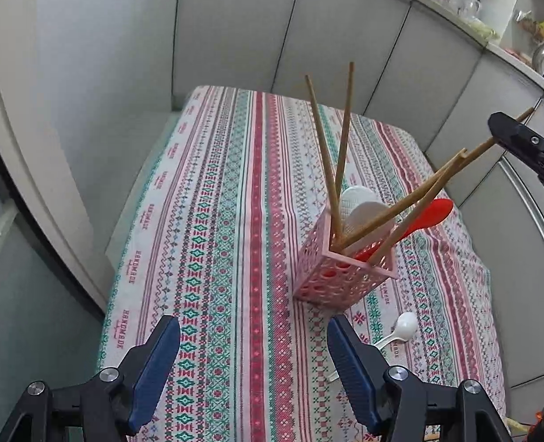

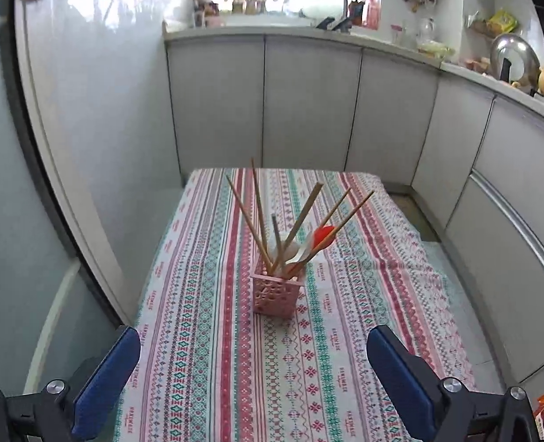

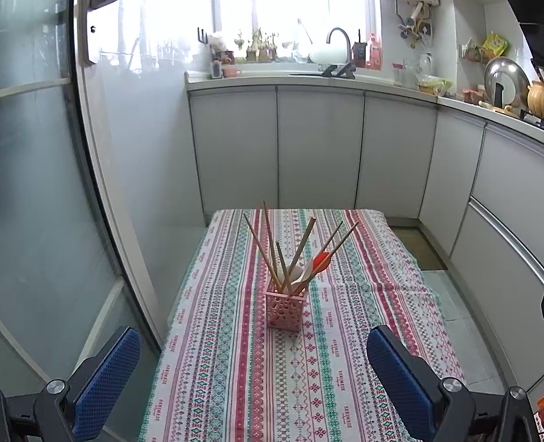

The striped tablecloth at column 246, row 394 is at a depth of 381 mm.
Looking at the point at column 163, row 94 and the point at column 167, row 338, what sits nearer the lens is the point at column 167, row 338.
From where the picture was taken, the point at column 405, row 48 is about 1401 mm away.
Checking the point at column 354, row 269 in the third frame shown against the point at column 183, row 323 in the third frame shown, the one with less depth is the point at column 183, row 323 in the third frame shown.
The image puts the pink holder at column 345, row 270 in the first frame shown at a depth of 237 mm.
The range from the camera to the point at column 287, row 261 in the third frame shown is 710 mm.
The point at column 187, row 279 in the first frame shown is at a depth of 279 mm.
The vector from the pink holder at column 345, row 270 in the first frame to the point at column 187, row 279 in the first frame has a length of 165 mm.
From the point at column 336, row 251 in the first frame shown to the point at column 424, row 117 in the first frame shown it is 1147 mm.
